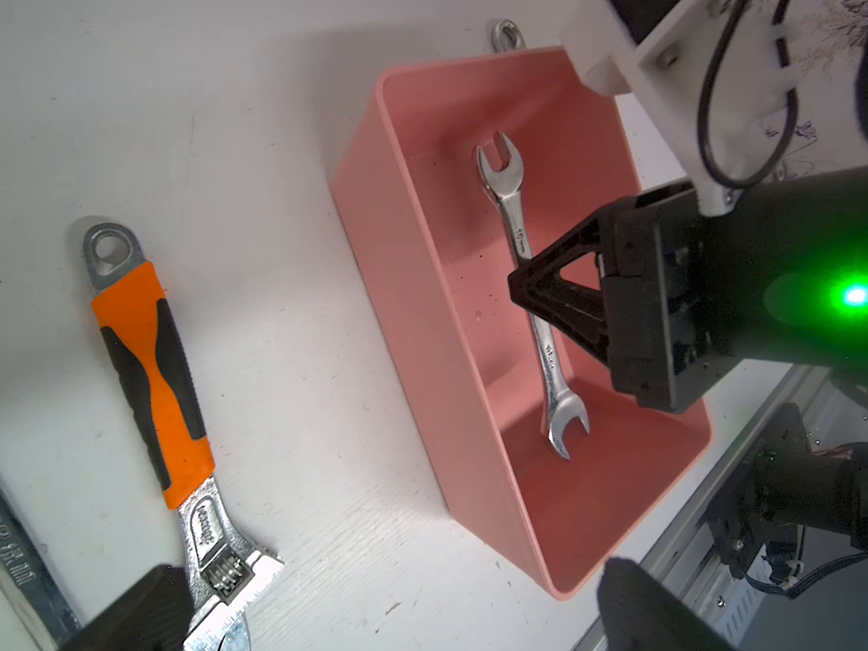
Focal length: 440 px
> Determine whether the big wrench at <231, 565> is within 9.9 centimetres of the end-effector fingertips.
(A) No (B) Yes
(A) No
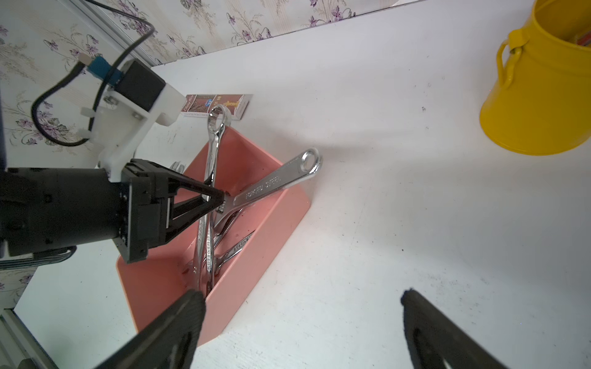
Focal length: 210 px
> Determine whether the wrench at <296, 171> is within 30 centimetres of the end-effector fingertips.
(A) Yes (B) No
(A) Yes
